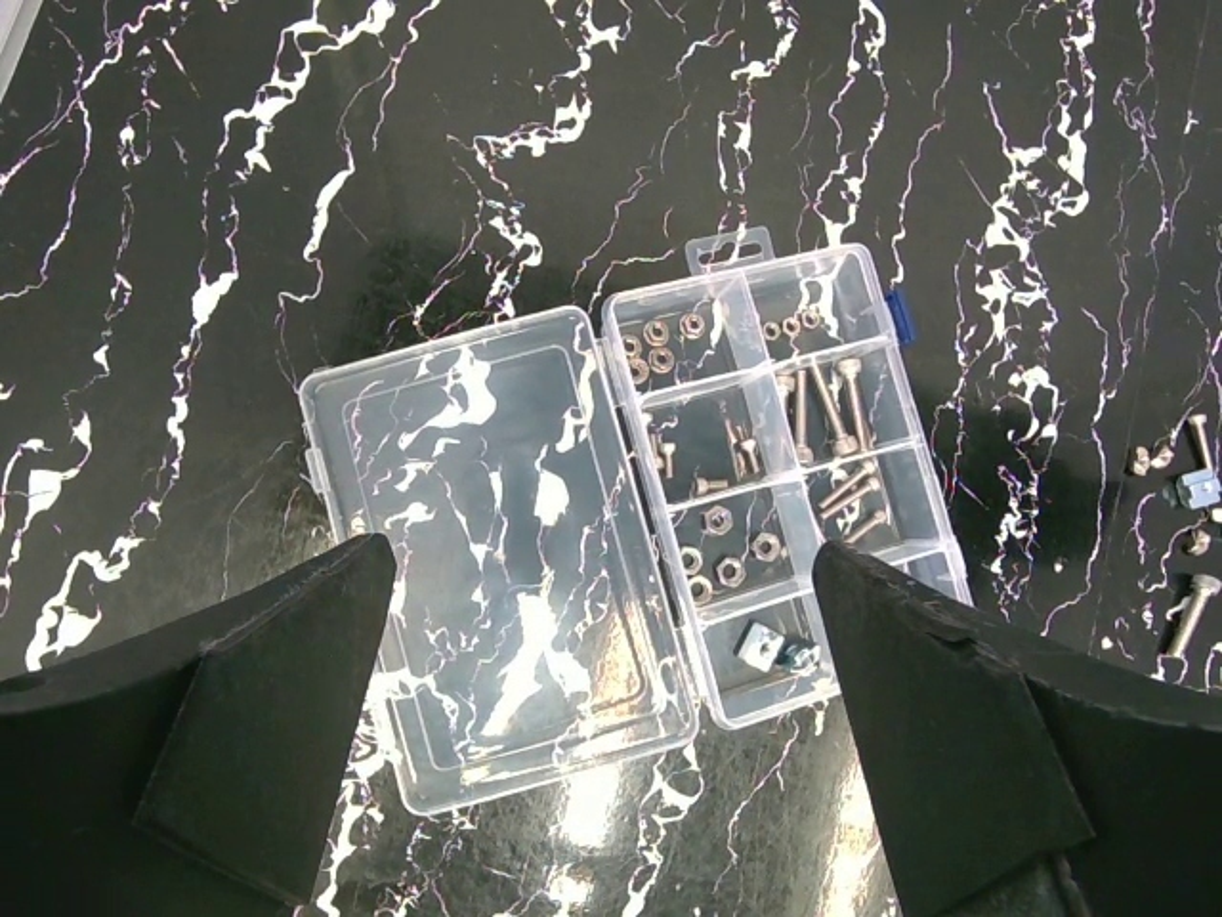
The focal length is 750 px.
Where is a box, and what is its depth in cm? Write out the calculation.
Position in the image: (545, 478)
Edges: (573, 307), (697, 727)
Span in the image = √((697 − 573)² + (727 − 307)²) = 438 px
Physical span ≈ 20.8 cm
Depth = focal length × physical span / span in the image = 750 × 20.8 / 438 = 35.6 cm
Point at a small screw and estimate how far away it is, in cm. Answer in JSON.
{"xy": [1180, 639], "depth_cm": 40.2}
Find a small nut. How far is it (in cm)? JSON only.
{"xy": [732, 574], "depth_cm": 36.4}
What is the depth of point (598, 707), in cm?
35.1
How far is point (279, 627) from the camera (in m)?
0.099
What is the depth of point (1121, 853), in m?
0.064
